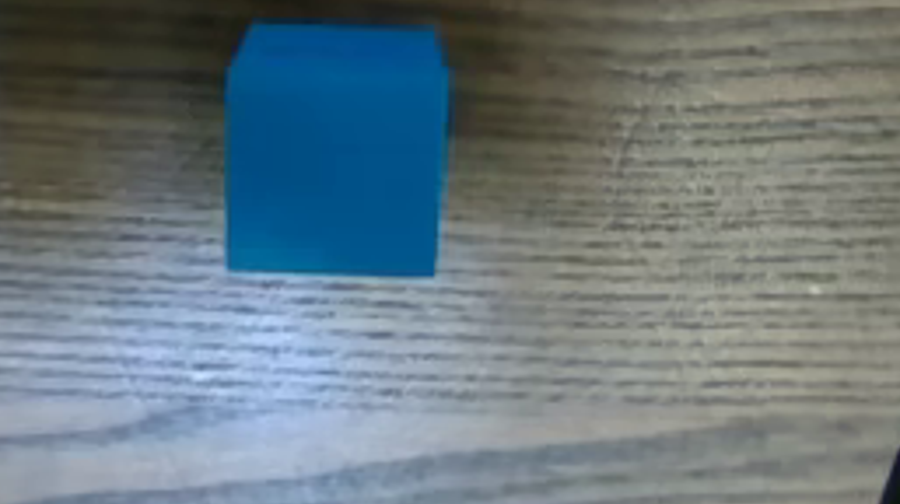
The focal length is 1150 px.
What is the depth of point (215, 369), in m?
0.172
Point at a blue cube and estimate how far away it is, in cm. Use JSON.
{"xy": [334, 85], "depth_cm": 13.2}
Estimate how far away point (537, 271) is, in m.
0.166
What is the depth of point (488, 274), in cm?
16.7
